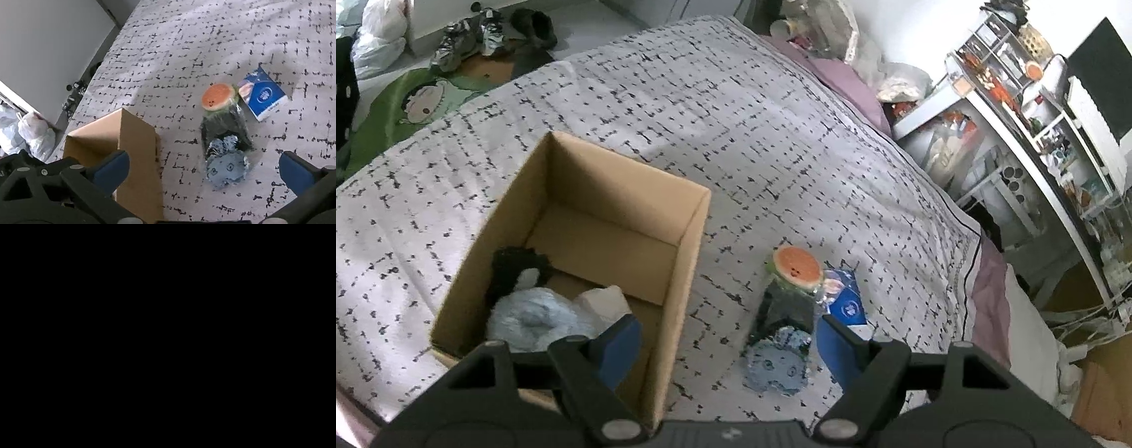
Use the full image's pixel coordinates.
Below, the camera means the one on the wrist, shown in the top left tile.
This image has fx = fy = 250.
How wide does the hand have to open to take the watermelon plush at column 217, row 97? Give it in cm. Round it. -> 6 cm or so.
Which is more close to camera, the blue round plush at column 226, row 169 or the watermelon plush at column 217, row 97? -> The blue round plush is closest.
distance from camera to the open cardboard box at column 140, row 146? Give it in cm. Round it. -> I'd say 35 cm.
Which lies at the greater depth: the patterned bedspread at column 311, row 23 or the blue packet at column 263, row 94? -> The patterned bedspread, it's more distant.
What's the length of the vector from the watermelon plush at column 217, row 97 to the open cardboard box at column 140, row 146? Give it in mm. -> Straight line: 137 mm.
